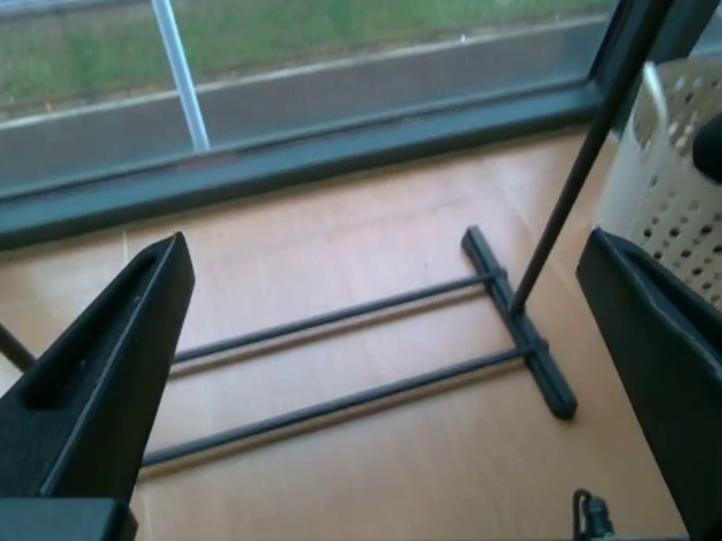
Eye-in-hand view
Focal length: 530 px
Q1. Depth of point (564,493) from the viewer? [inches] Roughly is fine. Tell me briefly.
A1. Approximately 32 in.

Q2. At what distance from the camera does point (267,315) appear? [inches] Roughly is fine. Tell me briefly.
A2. About 37 in from the camera.

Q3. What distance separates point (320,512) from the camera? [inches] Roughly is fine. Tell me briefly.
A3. Maybe 30 in.

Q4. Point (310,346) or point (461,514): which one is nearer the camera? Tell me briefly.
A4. Point (461,514) is closest.

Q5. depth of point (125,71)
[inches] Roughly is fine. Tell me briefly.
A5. That's 35 in.

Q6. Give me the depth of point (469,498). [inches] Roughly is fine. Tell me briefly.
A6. Close to 32 in.

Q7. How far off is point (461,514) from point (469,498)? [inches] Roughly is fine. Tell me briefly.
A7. About 1 in apart.

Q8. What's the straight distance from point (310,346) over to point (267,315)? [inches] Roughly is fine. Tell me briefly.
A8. The distance is about 4 in.

